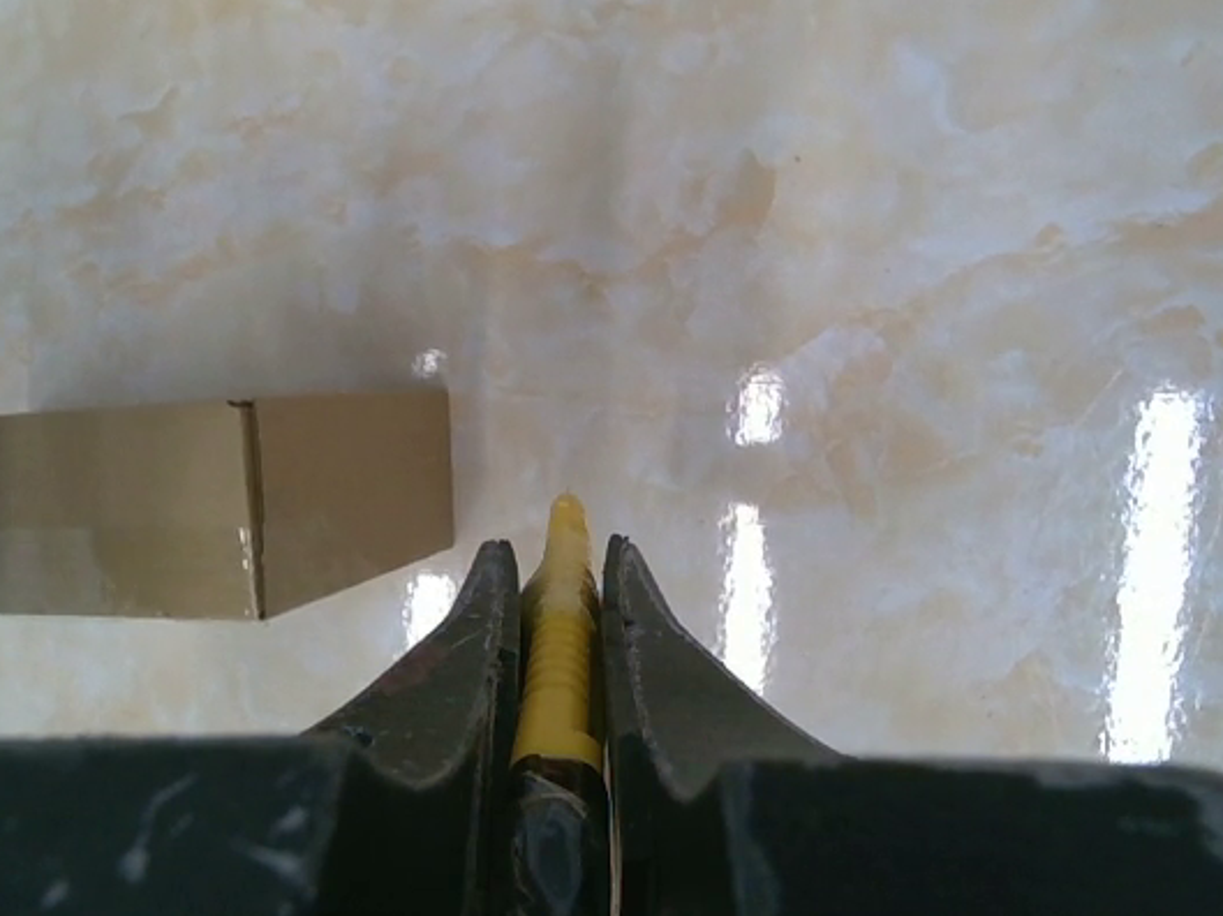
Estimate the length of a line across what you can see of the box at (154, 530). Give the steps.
Actual span ≈ 4.9 cm
Endpoints: (147, 408), (159, 616)
Span in the image = √((159 − 147)² + (616 − 408)²) = 208 px
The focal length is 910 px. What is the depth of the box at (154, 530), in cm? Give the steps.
Distance from the camera = focal length × actual span / span in the image = 910 × 4.9 / 208 = 21.4 cm
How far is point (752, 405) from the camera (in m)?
0.256
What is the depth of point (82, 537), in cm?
21.7
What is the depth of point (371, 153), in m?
0.291
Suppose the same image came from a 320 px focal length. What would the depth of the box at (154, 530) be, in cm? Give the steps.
Distance from the camera = focal length × actual span / span in the image = 320 × 4.9 / 208 = 7.5 cm
